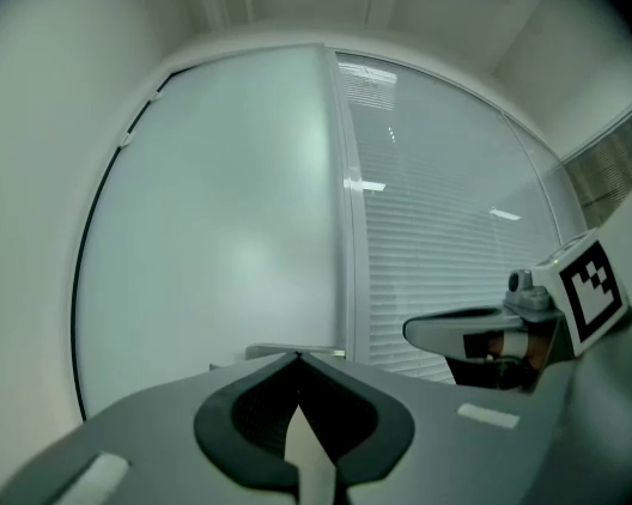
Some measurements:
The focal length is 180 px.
The range from the camera to the door near (212,231) is 37.1 cm.
Of the pair the point at (231,144) and the point at (267,321), the one farther out is the point at (231,144).
The z-distance from the camera to the point at (457,208) is 46.7 cm.
The z-distance from the camera to the point at (340,214) is 40.0 cm.
